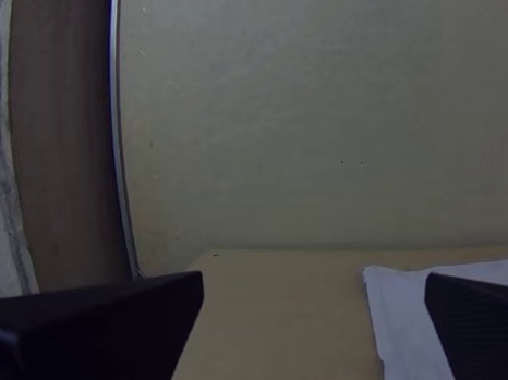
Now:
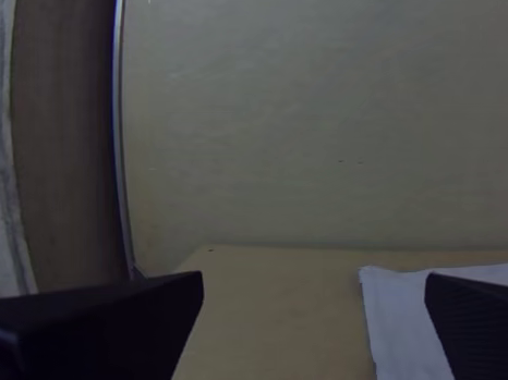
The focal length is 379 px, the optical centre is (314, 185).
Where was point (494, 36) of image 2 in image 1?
[489, 32]
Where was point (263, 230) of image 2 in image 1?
[265, 233]
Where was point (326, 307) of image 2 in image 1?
[331, 308]
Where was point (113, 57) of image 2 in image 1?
[110, 65]
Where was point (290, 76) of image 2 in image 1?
[287, 79]
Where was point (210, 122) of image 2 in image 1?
[209, 127]
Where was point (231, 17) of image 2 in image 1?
[226, 22]
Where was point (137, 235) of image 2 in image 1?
[140, 243]
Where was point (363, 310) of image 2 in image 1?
[368, 310]
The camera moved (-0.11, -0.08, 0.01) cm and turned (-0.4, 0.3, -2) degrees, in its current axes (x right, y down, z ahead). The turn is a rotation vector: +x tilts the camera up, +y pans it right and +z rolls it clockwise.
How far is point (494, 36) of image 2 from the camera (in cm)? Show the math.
Same point in image 1: (489, 32)
Lens distortion: too large to triangulate
Depth ~ 50.2 cm
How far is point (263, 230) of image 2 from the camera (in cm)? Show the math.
Same point in image 1: (265, 233)
Lens distortion: small
Without the rotation = (265, 233) rotated by (0.4, -0.3, 2) degrees = (261, 229)
Shift in x = 261 - 263 = -2 px, too small to triangulate
Depth ~ 60.6 cm
